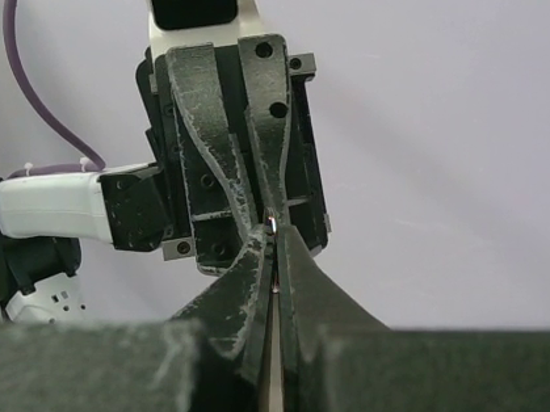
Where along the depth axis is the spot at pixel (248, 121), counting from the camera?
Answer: The depth is 20.9 centimetres.
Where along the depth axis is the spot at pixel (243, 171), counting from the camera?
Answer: The depth is 18.6 centimetres.
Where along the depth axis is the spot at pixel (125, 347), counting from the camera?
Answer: The depth is 3.4 centimetres.
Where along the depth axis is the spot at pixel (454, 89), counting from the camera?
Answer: The depth is 74.5 centimetres.
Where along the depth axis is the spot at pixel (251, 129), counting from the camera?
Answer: The depth is 20.5 centimetres.
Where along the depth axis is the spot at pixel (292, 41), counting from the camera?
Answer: The depth is 70.8 centimetres.
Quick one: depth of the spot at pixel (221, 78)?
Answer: Looks like 22.1 centimetres.
